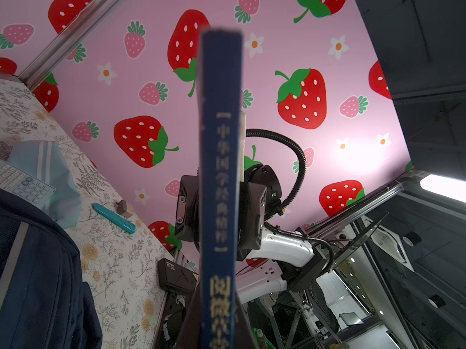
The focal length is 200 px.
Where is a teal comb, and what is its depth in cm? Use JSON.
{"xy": [113, 217], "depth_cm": 57.6}
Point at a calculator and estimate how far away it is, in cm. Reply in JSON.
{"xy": [5, 178], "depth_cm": 35.8}
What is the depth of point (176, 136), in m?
0.690
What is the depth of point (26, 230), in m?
0.277
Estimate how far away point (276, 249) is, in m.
0.402
